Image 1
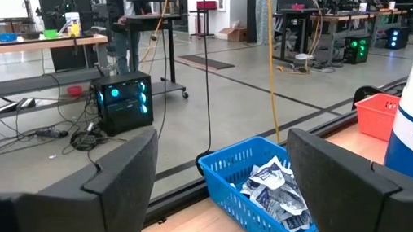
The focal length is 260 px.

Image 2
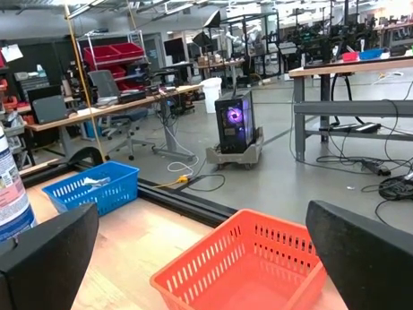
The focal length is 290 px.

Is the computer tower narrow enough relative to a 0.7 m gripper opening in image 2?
Yep

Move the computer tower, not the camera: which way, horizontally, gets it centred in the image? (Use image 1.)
right

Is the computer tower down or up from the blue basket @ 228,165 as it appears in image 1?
up

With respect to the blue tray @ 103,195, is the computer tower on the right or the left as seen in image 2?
right

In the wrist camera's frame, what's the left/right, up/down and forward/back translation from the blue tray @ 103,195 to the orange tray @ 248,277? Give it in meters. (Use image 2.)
right 0.206, down 0.070 and back 0.184

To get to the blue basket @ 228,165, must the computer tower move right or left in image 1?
right

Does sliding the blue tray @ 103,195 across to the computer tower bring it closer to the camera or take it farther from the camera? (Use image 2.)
farther

